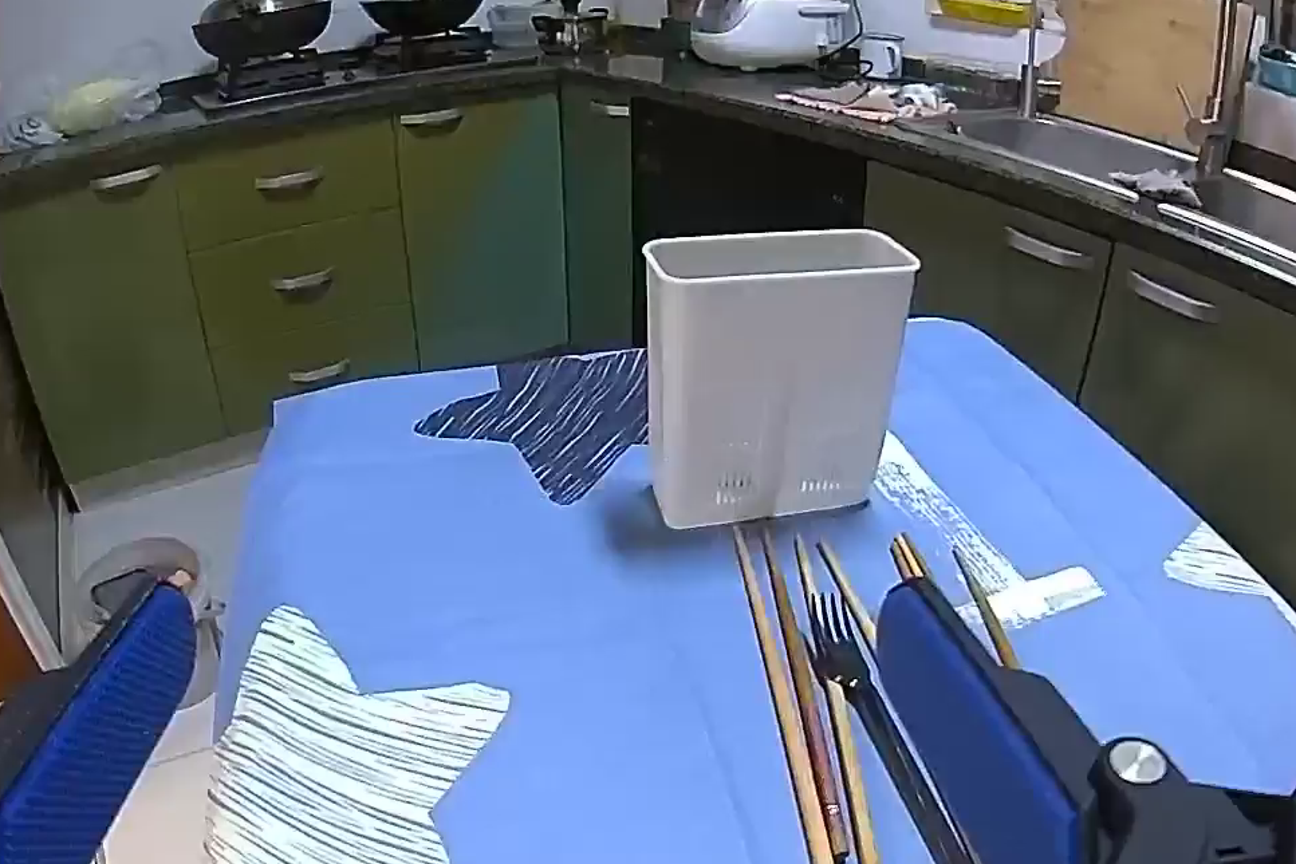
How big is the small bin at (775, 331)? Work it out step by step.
Physical size ~ 16.6 cm
Opposite edges: (781, 233), (789, 514)
Size in the image = sqrt((789 - 781)**2 + (514 - 233)**2) = 281 px
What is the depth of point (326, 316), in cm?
179.0
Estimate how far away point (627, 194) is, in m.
1.704
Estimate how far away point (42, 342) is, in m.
1.493
